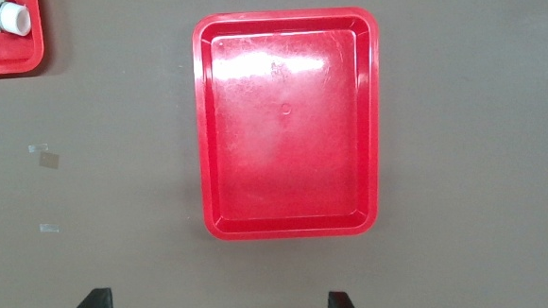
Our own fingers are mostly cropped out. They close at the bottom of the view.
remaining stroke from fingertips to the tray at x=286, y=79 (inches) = 15.8
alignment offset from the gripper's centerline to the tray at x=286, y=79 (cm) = right 7.2, then up 14.3
